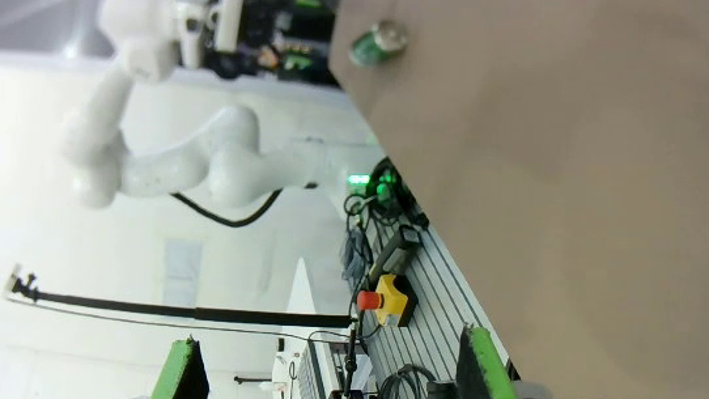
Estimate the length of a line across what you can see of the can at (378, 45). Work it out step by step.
Actual size ≈ 5.4 cm
Edge pixels: (369, 30), (387, 59)
Size in pixels = √((387 - 369)² + (59 - 30)²) = 34 px
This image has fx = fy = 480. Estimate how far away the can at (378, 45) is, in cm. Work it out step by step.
Distance from the camera = focal length · actual size / size in pixels = 480 · 5.4 / 34 = 76.2 cm
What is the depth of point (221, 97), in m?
1.968
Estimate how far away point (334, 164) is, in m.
1.075
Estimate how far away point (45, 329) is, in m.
2.246
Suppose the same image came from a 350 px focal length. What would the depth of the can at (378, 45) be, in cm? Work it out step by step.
Distance from the camera = focal length · actual size / size in pixels = 350 · 5.4 / 34 = 55.6 cm
